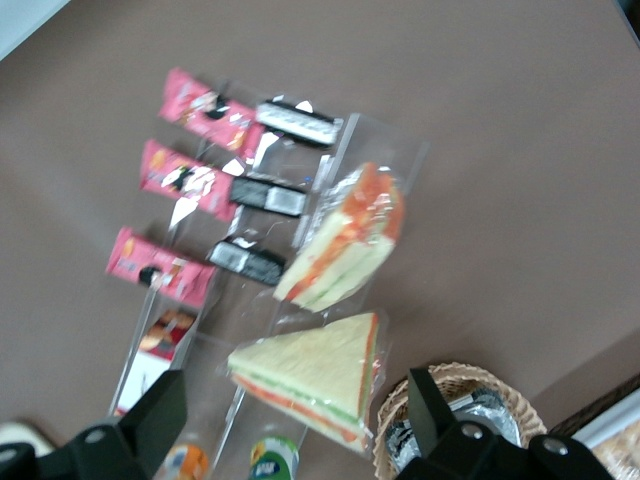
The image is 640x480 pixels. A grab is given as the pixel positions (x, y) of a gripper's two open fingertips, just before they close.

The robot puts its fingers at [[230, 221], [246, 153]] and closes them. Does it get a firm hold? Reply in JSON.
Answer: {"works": true}

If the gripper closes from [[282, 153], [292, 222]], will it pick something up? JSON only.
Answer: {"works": false, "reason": "blocked"}

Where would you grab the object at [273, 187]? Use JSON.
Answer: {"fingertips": [[266, 220], [277, 170]]}

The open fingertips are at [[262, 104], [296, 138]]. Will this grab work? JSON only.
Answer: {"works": false, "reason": "finger_hits_object"}

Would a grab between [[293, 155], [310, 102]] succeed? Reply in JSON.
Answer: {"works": true}

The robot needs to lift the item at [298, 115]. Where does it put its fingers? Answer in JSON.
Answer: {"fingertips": [[290, 153], [305, 101]]}

